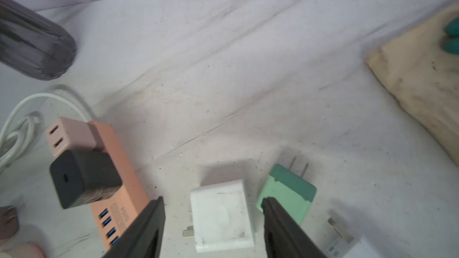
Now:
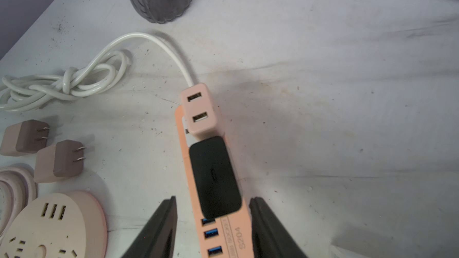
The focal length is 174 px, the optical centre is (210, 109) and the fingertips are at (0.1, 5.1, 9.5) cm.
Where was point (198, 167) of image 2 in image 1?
[56, 179]
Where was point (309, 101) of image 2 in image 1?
[170, 91]
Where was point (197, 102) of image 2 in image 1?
[56, 133]
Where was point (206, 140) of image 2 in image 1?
[59, 157]
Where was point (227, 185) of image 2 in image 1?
[74, 180]
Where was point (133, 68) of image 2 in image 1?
[42, 124]
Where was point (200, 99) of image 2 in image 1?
[58, 129]
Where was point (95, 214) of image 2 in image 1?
[32, 257]
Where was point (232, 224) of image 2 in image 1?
[118, 207]
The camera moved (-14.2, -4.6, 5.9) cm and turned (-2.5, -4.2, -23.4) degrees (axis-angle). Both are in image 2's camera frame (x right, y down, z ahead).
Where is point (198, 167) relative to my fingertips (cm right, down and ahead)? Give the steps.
Same point in image 1: (56, 179)
Lens distortion: small
With the camera's turn undone = (56, 179) rotated by (2.5, 4.2, 23.4) degrees = (66, 107)
Disparity in x = 66 - 198 = -132 px
Pixels from centre = 66 - 210 = -144 px
Depth = (focal length · move right - pixels from centre · move ahead) / disparity = (174 · (-14.2) - (-144) · 5.9) / (-132) = (-2470.8 - (-849.6)) / (-132) = -1621.2 / (-132) = 12.3 cm
Right of the camera ≈ -0.9 cm
Down from the camera ≈ 3.9 cm
From the fingertips = (right, down, depth) - fingertips = (-0.9, 3.9, 12.3) - (0.1, 5.1, 9.5) = (-1.0, -1.2, 2.8) cm
Between the fingers? no
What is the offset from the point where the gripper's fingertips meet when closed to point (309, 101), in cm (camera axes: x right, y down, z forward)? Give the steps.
Same point in image 1: (170, 91)
Lens distortion: small
With the camera's turn undone = (170, 91) rotated by (2.5, 4.2, 23.4) degrees = (194, 72)
Disparity in x = 194 - 309 = -115 px
Pixels from centre = 194 - 210 = -16 px
Depth = (focal length · move right - pixels from centre · move ahead) / disparity = (174 · (-14.2) - (-16) · 5.9) / (-115) = (-2470.8 - (-94.4)) / (-115) = -2376.4 / (-115) = 20.7 cm
Right of the camera = (x - centre x) · depth / focal length = (309 - 210) · 20.7 / 174 = 11.8 cm
Down from the camera = (y - centre y) · depth / focal length = (101 - 109) · 20.7 / 174 = -1.0 cm
From the fingertips = (right, down, depth) - fingertips = (11.8, -1.0, 20.7) - (0.1, 5.1, 9.5) = (11.7, -6.1, 11.2) cm
Between the fingers? no
